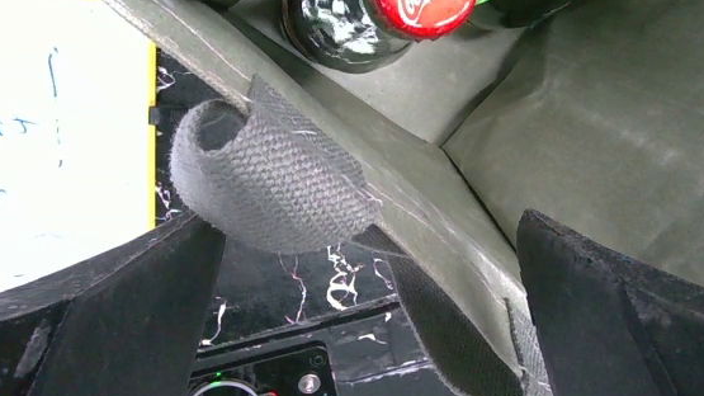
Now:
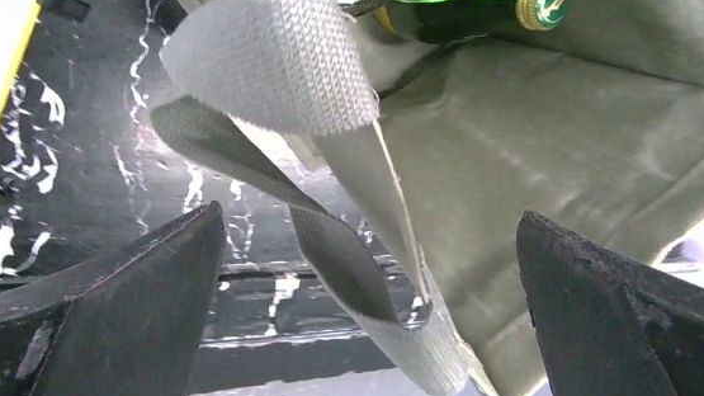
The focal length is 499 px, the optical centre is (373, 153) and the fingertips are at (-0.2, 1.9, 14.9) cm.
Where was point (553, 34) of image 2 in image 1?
out of view
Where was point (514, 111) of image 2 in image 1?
[628, 77]
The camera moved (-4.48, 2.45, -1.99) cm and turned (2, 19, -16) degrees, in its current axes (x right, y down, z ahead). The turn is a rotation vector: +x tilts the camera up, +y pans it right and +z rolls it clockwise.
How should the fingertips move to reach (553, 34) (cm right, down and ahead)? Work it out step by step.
Match in image 1: out of view, so can't triangulate
Depth by eye ≈ 35.5 cm
Right of the camera = (x - centre x) · depth / focal length = (553 - 373) · 35.5 / 499 = 12.8 cm
Down from the camera = (y - centre y) · depth / focal length = (34 - 153) · 35.5 / 499 = -8.5 cm
Offset = (right, down, depth) - fingertips = (12.8, -8.5, 35.5) - (-0.2, 1.9, 14.9) = (13.0, -10.4, 20.6) cm
Would the fingertips close on that exact spot? no
